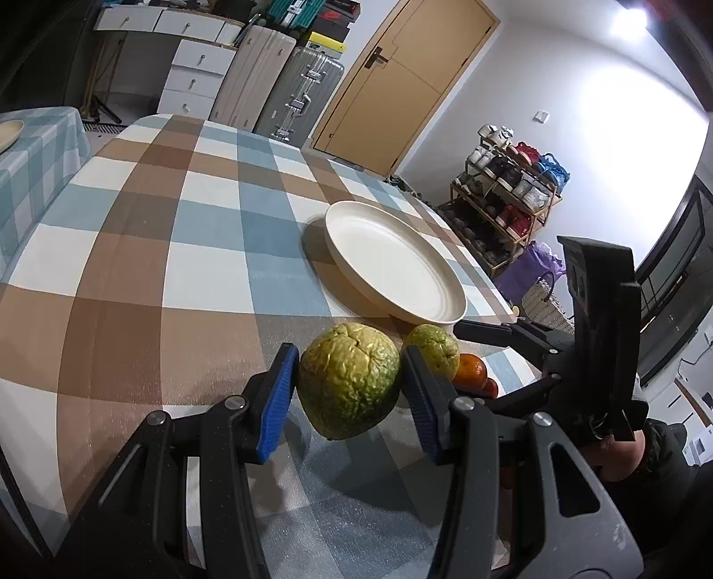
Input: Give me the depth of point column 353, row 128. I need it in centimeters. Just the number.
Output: 218.0
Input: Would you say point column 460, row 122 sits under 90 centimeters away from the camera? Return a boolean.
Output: False
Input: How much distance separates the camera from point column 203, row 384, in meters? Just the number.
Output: 0.129
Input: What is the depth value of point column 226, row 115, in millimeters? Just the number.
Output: 1306
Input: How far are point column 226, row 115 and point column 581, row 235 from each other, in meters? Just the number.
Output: 2.332
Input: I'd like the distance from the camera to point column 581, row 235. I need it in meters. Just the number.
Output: 1.273
